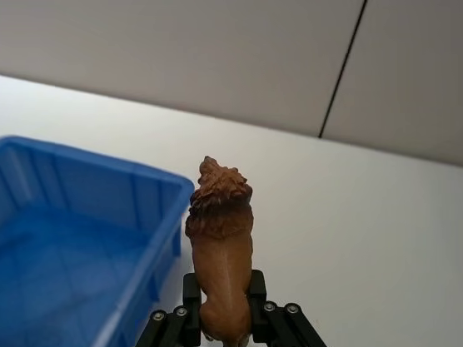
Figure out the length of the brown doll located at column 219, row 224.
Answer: 7.9 cm
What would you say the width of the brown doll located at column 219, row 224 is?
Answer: 2.9 cm
